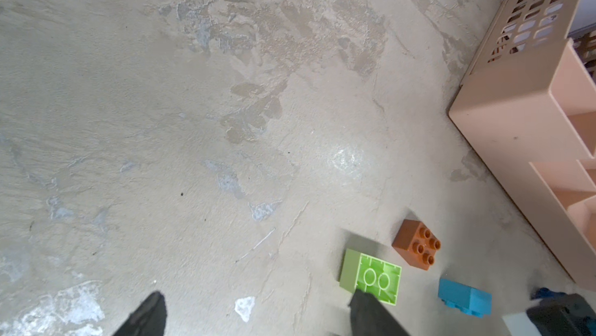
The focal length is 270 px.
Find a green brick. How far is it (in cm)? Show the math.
Pixel: (370, 274)
Endpoints: (342, 268), (398, 285)
Span in pixels = √((398 - 342)² + (285 - 268)²) = 59 px
Physical span ≈ 5.2 cm
Depth = focal length × physical span / span in pixels = 270 × 5.2 / 59 = 23.8 cm
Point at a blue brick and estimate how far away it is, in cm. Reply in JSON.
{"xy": [460, 297], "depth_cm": 26.3}
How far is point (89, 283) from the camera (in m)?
0.174
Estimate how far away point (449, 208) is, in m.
0.299
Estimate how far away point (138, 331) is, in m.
0.075
